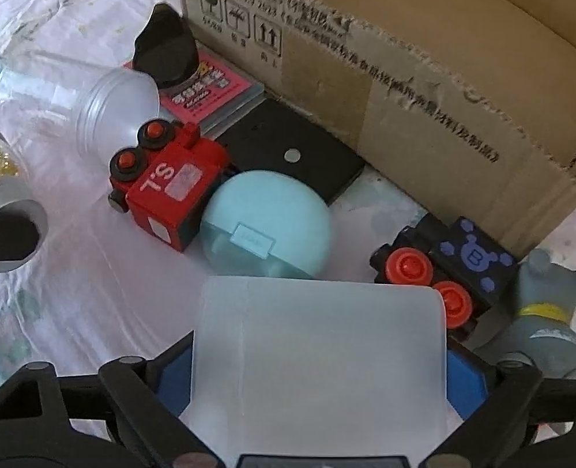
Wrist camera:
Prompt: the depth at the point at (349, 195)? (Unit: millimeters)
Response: 213 millimeters

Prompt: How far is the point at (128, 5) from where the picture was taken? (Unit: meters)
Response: 0.285 meters

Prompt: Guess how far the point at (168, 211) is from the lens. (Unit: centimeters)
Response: 17.6 centimeters

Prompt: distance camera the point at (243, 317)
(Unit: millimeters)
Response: 121 millimeters

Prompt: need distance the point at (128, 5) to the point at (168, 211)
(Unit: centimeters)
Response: 21.3 centimeters

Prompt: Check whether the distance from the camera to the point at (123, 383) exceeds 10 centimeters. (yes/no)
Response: no

